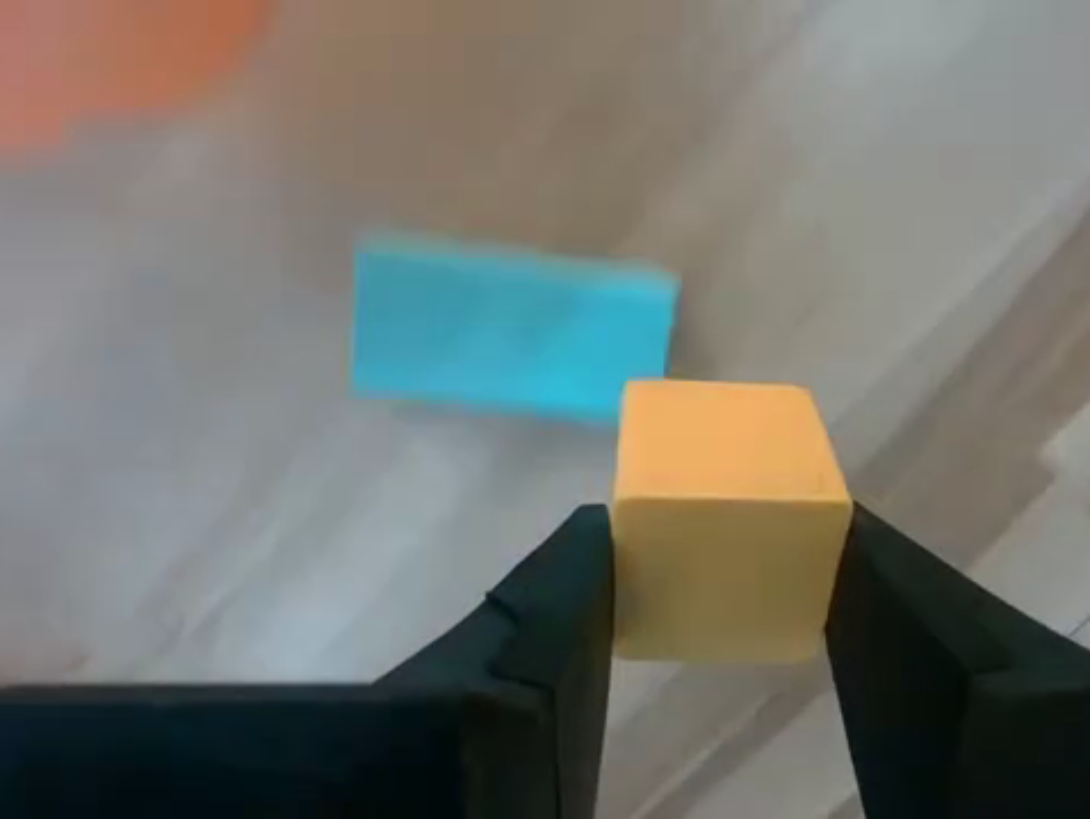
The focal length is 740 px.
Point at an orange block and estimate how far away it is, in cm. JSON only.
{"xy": [730, 521], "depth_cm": 9.0}
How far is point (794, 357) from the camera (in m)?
0.163
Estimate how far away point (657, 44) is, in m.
0.141
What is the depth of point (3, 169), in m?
0.136
